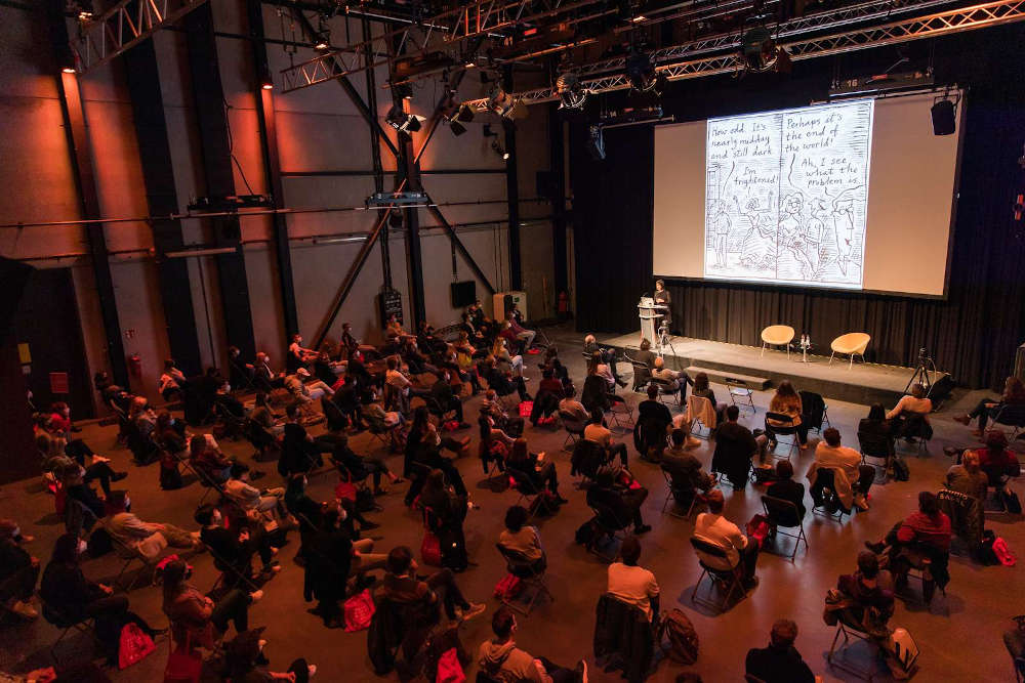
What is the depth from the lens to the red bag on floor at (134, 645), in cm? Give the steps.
Edges: (131, 622), (131, 666)
Real size parallel to the image plane: about 33.8 cm
Size in the image = 666 - 622 = 44 px
Focal length: about 650 px
Distance from the camera = focal length * real size / size in the image = 650 * 33.8 / 44 = 499.3 cm
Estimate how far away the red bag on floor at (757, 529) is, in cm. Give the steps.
Edges: (759, 514), (759, 548)
Real size parallel to the image plane: about 31.0 cm
Size in the image = 548 - 514 = 34 px
Distance from the camera = focal length * real size / size in the image = 650 * 31.0 / 34 = 592.6 cm
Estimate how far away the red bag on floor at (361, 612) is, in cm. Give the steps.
Edges: (364, 588), (364, 630)
Real size parallel to the image plane: about 34.1 cm
Size in the image = 630 - 588 = 42 px
Distance from the camera = focal length * real size / size in the image = 650 * 34.1 / 42 = 527.7 cm
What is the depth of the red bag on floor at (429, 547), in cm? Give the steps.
Edges: (430, 532), (430, 565)
Real size parallel to the image plane: about 30.0 cm
Size in the image = 565 - 532 = 33 px
Distance from the camera = focal length * real size / size in the image = 650 * 30.0 / 33 = 590.9 cm
